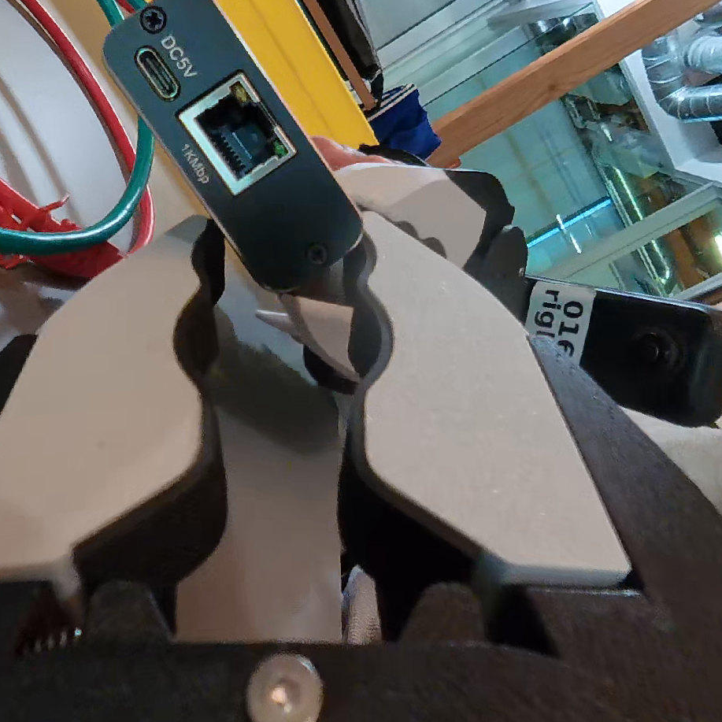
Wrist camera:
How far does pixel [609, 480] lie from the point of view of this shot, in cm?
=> 7.8
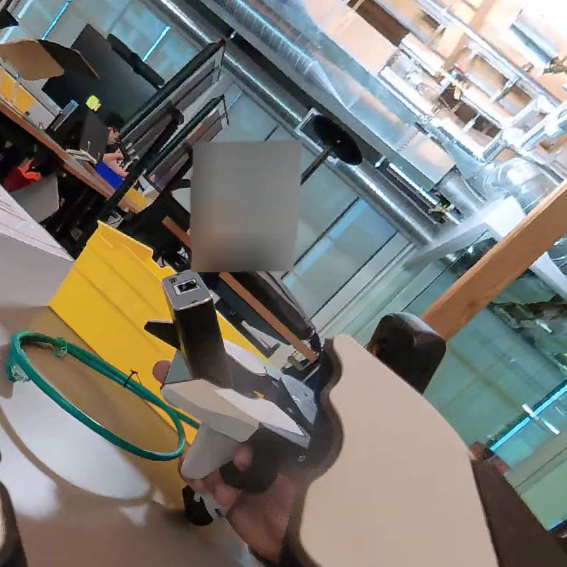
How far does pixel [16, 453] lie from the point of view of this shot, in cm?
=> 24.7
